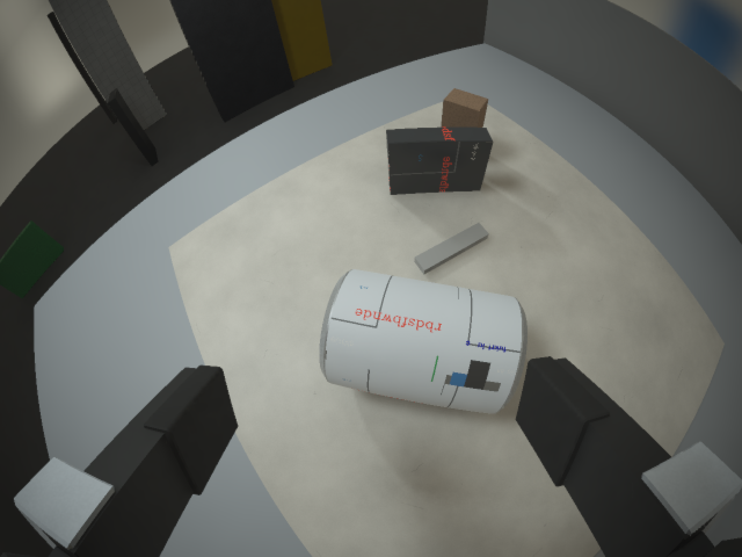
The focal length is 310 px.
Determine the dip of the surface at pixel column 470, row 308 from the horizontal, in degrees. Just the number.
21
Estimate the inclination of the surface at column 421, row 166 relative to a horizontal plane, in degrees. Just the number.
90
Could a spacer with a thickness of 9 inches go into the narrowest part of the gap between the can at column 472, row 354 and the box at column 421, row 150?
no
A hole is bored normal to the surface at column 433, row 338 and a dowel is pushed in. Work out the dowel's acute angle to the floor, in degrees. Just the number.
78
